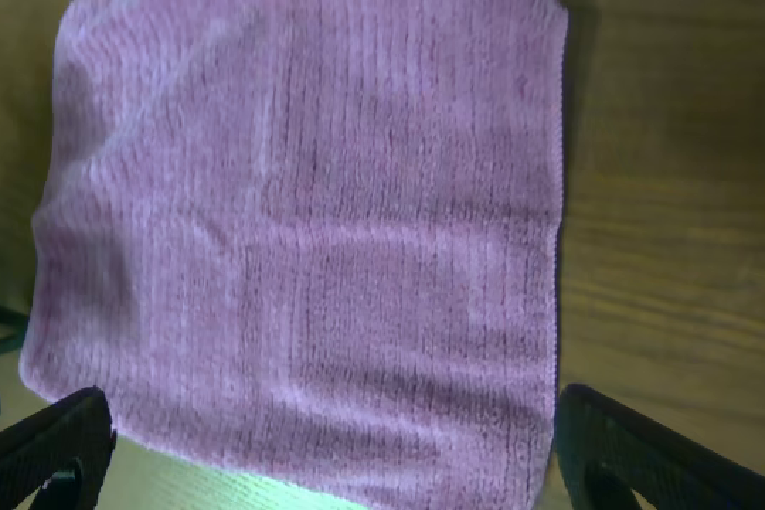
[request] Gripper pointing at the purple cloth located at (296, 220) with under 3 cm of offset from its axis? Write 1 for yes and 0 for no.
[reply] 1
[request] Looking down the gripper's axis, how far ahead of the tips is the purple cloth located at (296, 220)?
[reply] 0.146 m
